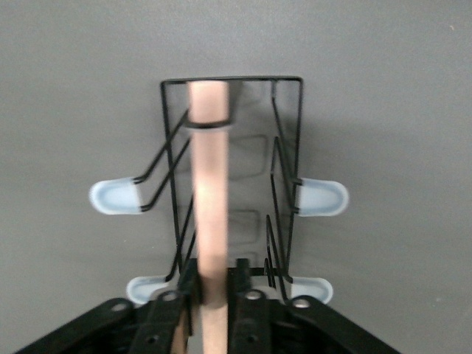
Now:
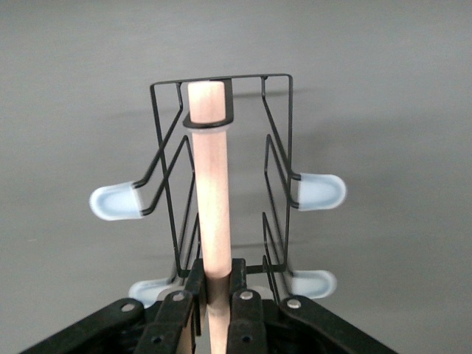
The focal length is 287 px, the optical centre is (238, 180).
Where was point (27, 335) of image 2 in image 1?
[75, 304]
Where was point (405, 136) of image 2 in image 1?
out of view
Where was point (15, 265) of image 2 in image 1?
[94, 217]
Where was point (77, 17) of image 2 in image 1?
out of view
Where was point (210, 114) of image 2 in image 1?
moved
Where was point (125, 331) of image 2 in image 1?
on the gripper
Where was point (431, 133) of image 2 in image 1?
out of view
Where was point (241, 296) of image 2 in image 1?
on the gripper
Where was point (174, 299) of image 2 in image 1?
on the gripper
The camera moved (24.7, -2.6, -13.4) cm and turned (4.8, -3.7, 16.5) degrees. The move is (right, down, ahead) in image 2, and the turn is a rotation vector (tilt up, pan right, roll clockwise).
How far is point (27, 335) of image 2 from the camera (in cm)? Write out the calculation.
Match in image 1: (75, 304)
Lens distortion: small
With the camera's turn undone = (75, 304) rotated by (-4.8, 3.7, -16.5) degrees = (137, 369)
Shift in x = 137 - 27 = 110 px
Pixels from centre = 137 - 238 = -101 px
Depth = (focal length * move right - pixels from centre * move ahead) / shift = (287 * 24.7 - (-101) * (-13.4)) / 110 = (7088.9 - 1353.4) / 110 = 5735.5 / 110 = 52.1 cm
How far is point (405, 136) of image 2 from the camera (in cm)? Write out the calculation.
Match in image 1: out of view, so can't triangulate
Depth ≈ 40.3 cm
